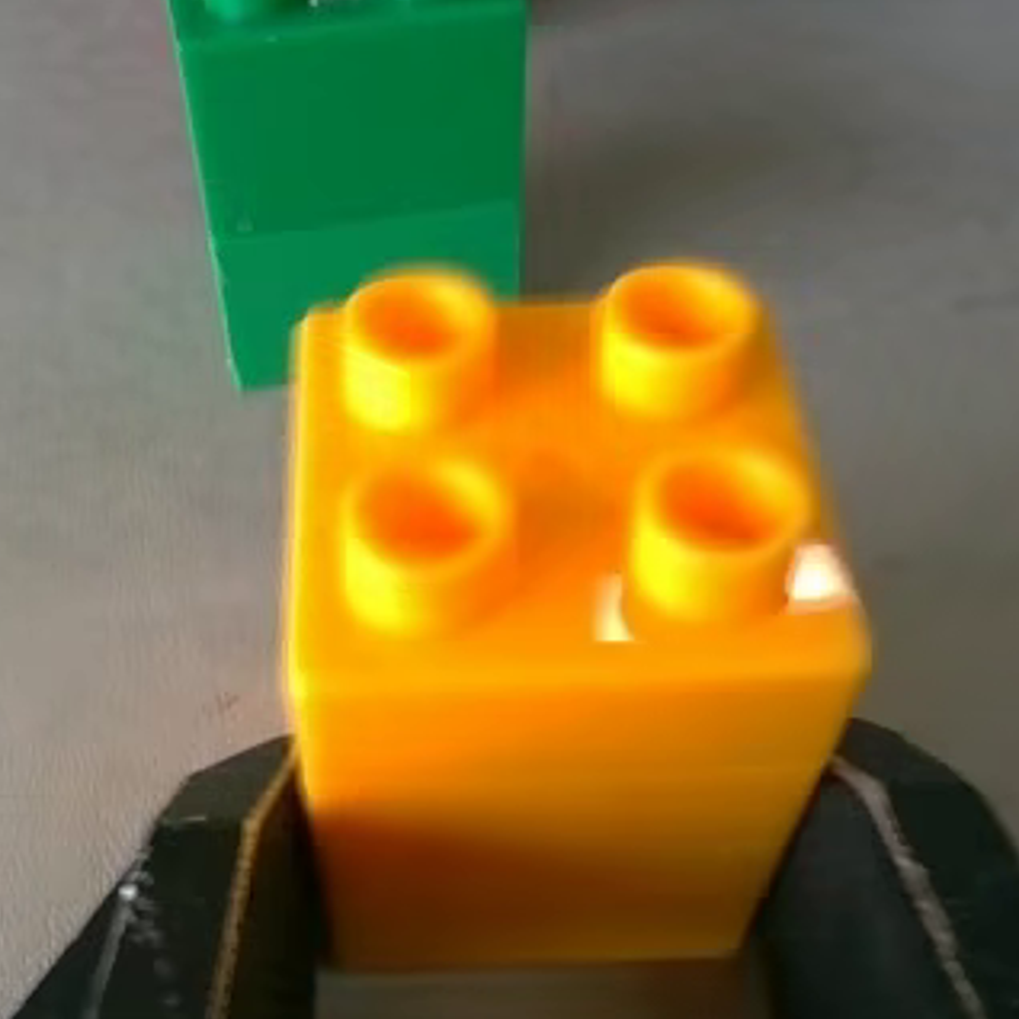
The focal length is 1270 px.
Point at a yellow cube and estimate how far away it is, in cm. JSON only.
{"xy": [552, 661], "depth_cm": 7.0}
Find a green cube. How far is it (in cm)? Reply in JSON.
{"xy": [347, 116], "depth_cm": 11.8}
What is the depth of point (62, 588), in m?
0.120
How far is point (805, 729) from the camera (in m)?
0.073
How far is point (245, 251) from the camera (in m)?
0.125
